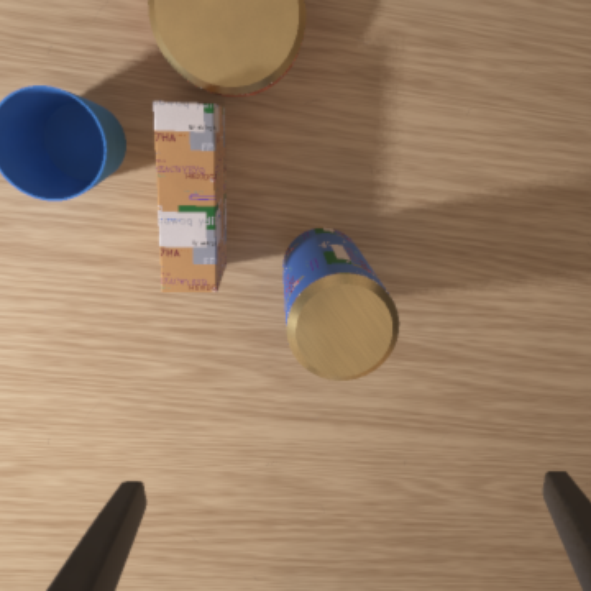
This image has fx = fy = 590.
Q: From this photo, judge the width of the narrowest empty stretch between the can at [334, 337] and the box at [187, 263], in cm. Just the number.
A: 3.7
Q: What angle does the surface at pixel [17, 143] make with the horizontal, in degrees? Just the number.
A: 86
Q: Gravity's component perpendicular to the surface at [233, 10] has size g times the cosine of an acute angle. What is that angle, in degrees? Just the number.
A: 0
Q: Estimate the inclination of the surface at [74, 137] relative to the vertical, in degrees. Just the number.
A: 90
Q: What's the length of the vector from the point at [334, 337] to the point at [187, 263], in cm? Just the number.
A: 10.0
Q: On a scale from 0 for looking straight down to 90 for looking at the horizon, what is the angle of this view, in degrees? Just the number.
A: 16
